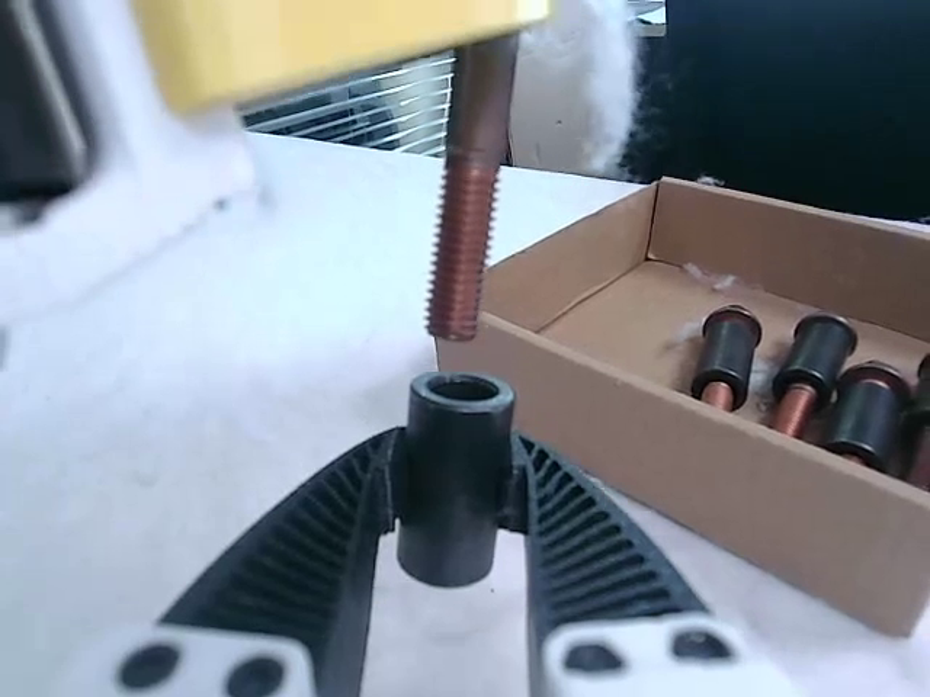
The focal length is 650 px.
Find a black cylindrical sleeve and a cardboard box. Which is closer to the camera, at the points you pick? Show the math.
Black cylindrical sleeve: at (458, 507), depth ≈ 12.3 cm
Cardboard box: at (654, 421), depth ≈ 17.5 cm
Depths: 12.3 < 17.5
Closer: black cylindrical sleeve
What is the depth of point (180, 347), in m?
0.277
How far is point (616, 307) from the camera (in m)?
0.286
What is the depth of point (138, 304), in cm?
30.9
